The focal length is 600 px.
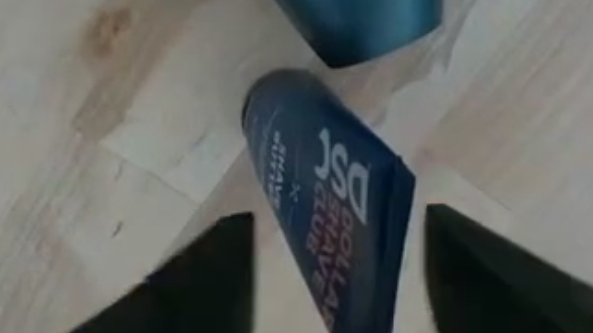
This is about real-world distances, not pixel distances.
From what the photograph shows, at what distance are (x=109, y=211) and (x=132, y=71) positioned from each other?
1.80 inches

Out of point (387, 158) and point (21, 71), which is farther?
point (21, 71)

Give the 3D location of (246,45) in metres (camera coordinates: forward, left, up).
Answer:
(0.173, 0.015, 0.036)

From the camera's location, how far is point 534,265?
0.082 metres

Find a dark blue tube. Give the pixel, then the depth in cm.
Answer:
(320, 198), 11.3 cm

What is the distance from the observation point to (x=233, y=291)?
0.083 m

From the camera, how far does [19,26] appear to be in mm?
161

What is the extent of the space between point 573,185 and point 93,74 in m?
0.163

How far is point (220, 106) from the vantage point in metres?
0.179

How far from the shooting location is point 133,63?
0.170 m

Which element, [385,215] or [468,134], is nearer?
[385,215]

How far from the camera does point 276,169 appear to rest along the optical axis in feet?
0.456

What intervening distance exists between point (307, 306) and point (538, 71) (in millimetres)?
109

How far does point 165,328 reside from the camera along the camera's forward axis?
0.212ft

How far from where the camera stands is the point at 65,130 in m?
0.175

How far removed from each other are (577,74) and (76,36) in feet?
0.512

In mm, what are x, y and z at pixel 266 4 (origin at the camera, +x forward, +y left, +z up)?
(170, 9, 47)
